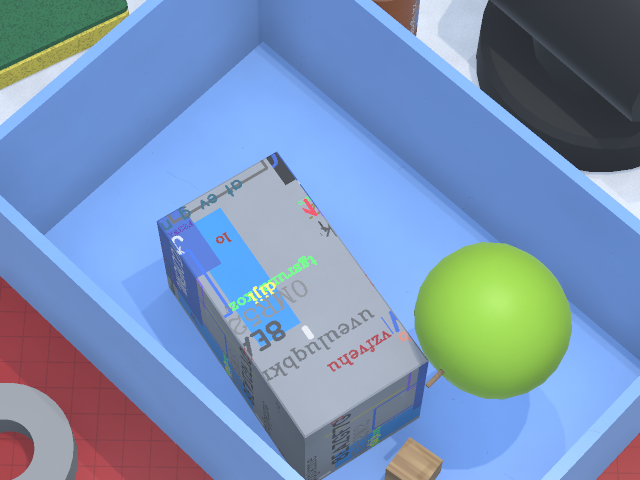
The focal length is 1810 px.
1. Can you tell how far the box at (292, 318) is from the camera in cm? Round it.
84
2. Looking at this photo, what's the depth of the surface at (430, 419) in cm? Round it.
91
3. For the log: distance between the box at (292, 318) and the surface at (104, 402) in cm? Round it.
13
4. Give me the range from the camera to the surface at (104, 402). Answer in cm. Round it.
92
